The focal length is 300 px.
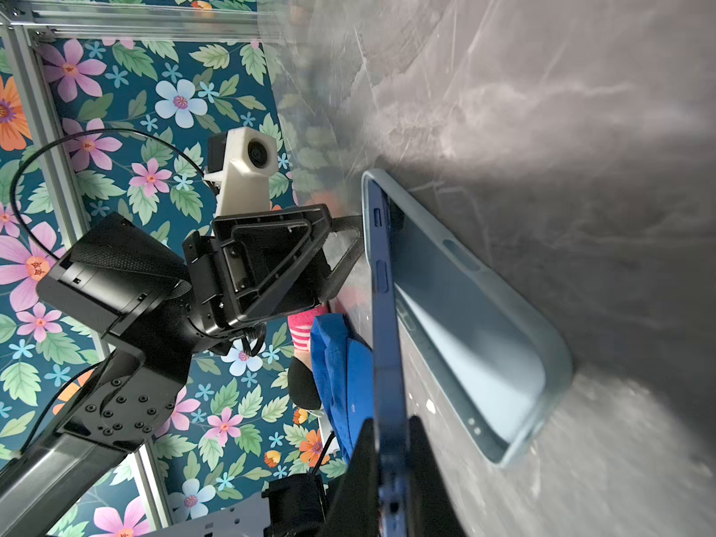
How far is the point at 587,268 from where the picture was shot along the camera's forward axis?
0.076m

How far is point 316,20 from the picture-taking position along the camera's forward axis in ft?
0.829

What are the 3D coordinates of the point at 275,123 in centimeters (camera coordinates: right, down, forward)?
(-18.4, -31.3, 70.4)

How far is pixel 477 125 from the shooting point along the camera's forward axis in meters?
0.103

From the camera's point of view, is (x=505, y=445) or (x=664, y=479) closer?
(x=664, y=479)

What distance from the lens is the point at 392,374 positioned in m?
0.085

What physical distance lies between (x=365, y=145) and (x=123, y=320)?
210mm

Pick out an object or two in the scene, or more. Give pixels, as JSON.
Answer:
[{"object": "case", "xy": [466, 316]}]

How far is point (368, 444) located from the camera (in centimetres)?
7.9

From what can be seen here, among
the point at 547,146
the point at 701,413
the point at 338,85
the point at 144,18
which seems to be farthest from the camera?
the point at 144,18

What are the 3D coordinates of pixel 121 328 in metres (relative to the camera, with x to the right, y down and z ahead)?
(-0.166, 0.040, 0.235)

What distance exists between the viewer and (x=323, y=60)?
0.849 ft

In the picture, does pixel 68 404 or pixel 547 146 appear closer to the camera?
pixel 547 146

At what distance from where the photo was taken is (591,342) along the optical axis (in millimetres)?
79

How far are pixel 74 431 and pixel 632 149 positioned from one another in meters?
0.354

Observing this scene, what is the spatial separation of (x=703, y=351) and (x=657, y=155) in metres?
0.039

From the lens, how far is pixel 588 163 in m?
0.069

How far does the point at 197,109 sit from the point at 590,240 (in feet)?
2.522
